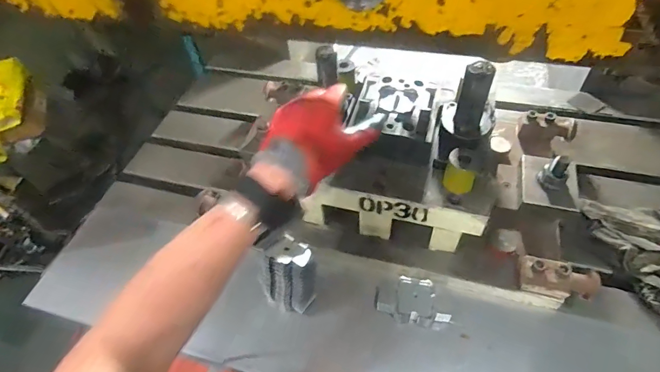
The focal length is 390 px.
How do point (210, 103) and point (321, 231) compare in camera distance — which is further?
point (210, 103)

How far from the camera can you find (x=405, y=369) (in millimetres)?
535

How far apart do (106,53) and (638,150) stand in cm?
252.9

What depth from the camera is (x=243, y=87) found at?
1027 millimetres

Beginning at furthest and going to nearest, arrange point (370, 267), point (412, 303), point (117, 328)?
1. point (370, 267)
2. point (412, 303)
3. point (117, 328)

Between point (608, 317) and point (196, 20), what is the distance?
62.6 cm

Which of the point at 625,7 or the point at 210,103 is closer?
the point at 625,7

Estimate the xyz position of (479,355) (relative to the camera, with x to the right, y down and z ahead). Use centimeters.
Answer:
(20.2, 22.9, 53.1)

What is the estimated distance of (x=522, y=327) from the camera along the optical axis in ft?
1.750

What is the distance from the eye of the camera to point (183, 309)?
0.333 m

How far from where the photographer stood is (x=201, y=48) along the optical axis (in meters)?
1.463

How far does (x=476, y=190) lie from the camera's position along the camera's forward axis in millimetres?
527

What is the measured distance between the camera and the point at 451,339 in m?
0.548

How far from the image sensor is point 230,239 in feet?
1.169

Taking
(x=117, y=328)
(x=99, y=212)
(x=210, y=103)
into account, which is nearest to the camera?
(x=117, y=328)

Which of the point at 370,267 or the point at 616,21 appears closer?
the point at 616,21

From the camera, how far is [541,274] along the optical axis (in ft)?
1.765

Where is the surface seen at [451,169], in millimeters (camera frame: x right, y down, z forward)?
(166, -23, 533)

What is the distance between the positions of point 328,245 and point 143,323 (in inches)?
14.11

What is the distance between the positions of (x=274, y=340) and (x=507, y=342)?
349 mm

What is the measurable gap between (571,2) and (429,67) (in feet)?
3.428

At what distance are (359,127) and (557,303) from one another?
0.395 m

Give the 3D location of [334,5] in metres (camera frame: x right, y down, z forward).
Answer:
(0.002, -0.102, 0.218)
